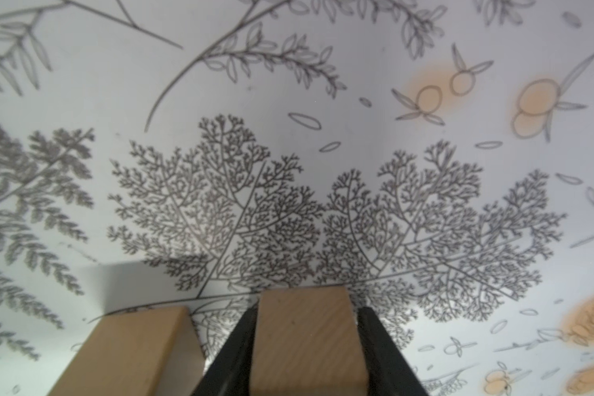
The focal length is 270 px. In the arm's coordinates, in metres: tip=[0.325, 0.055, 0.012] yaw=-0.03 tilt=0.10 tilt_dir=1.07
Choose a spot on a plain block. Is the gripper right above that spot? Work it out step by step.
Plain block: at (134, 355)
Spot straight below the gripper: (306, 320)
Offset right in the picture: about -0.050 m
Offset up in the picture: about 0.007 m (as if seen from straight overhead; perspective puts the point's pixel below the landing spot)
Picture right, in the arm's axes = (cos(yaw), sin(yaw)) = (cos(-0.03), sin(-0.03)) = (1.000, -0.030)
Picture up, in the arm's axes = (-sin(yaw), cos(yaw)) = (0.030, 1.000)
Move = offset right * picture right + offset up * picture up = -0.050 * (1.000, -0.030) + 0.007 * (0.030, 1.000) = (-0.050, 0.009) m
Goal = tip + move = (0.325, 0.055) + (-0.050, 0.009) = (0.275, 0.064) m
Distance to move = sqrt((-0.050)^2 + 0.009^2) = 0.051 m
Lined up (within 0.02 m)? 0.051 >= 0.02, so no
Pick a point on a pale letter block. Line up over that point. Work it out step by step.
Pale letter block: at (304, 338)
Spot straight below the gripper: (306, 320)
Offset right in the picture: about -0.001 m
Offset up in the picture: about 0.012 m (as if seen from straight overhead; perspective puts the point's pixel below the landing spot)
Picture right, in the arm's axes = (cos(yaw), sin(yaw)) = (cos(-0.03), sin(-0.03)) = (1.000, -0.030)
Picture up, in the arm's axes = (-sin(yaw), cos(yaw)) = (0.030, 1.000)
Move = offset right * picture right + offset up * picture up = -0.001 * (1.000, -0.030) + 0.012 * (0.030, 1.000) = (-0.001, 0.012) m
Goal = tip + move = (0.325, 0.055) + (-0.001, 0.012) = (0.324, 0.067) m
Distance to move = sqrt((-0.001)^2 + 0.012^2) = 0.012 m
Lined up already (within 0.02 m)? 0.012 < 0.02, so yes
